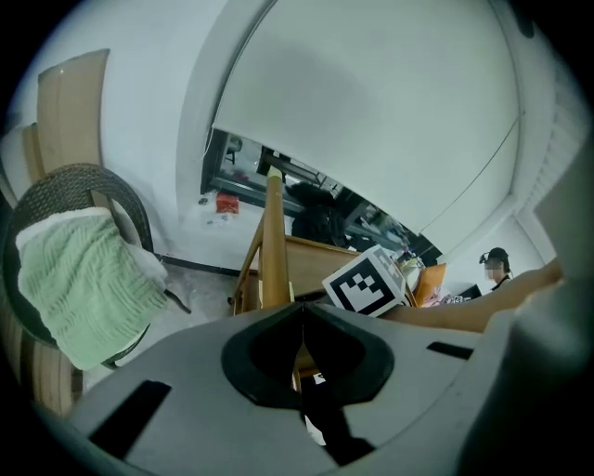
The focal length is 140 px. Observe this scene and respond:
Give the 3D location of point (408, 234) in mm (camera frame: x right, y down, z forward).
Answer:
(1900, -23, 2064)

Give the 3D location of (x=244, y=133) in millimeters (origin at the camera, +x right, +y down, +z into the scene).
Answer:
(-207, -393, 447)

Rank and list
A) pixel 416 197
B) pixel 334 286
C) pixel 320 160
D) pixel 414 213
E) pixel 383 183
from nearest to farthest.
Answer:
pixel 334 286, pixel 320 160, pixel 383 183, pixel 416 197, pixel 414 213

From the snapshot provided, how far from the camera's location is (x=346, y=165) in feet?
1.939

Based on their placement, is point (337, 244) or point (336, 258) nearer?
point (336, 258)

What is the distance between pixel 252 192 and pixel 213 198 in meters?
0.226

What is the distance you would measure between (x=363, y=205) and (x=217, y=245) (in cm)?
86.7

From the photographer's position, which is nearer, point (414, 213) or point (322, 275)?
point (322, 275)

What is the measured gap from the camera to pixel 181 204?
1.438ft

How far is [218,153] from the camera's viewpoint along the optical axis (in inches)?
24.52

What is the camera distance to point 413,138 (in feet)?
1.598

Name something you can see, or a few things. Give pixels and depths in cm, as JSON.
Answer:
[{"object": "post", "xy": [274, 243], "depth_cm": 15.1}]

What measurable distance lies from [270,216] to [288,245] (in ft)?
0.588

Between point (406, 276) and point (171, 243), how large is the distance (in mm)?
1727

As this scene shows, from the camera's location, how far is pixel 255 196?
2.580 ft

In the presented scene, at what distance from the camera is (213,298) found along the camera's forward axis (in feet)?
2.296

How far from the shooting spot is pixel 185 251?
0.606m

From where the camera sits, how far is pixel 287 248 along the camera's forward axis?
1.106 feet
